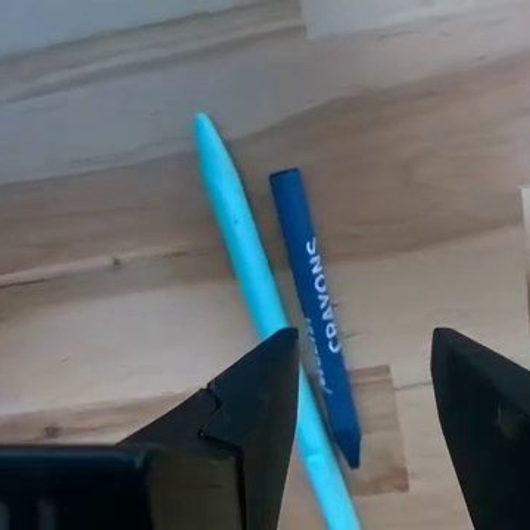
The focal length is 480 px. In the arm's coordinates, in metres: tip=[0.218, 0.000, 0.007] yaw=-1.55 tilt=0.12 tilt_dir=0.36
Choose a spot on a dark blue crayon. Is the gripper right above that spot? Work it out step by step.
Dark blue crayon: pixel (314, 330)
Going straight down, the gripper lands at: (370, 314)
Offset right in the picture ≈ -0.016 m
Offset up in the picture ≈ -0.003 m
Picture right, in the arm's axes = (cos(yaw), sin(yaw)) = (cos(-1.55), sin(-1.55)) = (0.021, -1.000)
Picture up, in the arm's axes = (-sin(yaw), cos(yaw)) = (1.000, 0.021)
Move = offset right · picture right + offset up · picture up = -0.016 · (0.021, -1.000) + (-0.003) · (1.000, 0.021) = (-0.003, 0.016) m
Goal = tip + move = (0.218, 0.000) + (-0.003, 0.016) = (0.215, 0.016) m
Length of the move = √((-0.003)² + 0.016²) = 0.016 m
Lined up (within 0.02 m)? 0.016 < 0.02, so yes
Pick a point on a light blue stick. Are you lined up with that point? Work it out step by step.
Light blue stick: pixel (249, 280)
Going straight down, the gripper lands at: (370, 314)
Offset right in the picture ≈ -0.034 m
Offset up in the picture ≈ 0.011 m
Picture right, in the arm's axes = (cos(yaw), sin(yaw)) = (cos(-1.55), sin(-1.55)) = (0.021, -1.000)
Picture up, in the arm's axes = (-sin(yaw), cos(yaw)) = (1.000, 0.021)
Move = offset right · picture right + offset up · picture up = -0.034 · (0.021, -1.000) + 0.011 · (1.000, 0.021) = (0.010, 0.034) m
Goal = tip + move = (0.218, 0.000) + (0.010, 0.034) = (0.228, 0.034) m
Length of the move = √(0.010² + 0.034²) = 0.035 m
Lined up (within 0.02 m)? 0.035 ≥ 0.02, so no
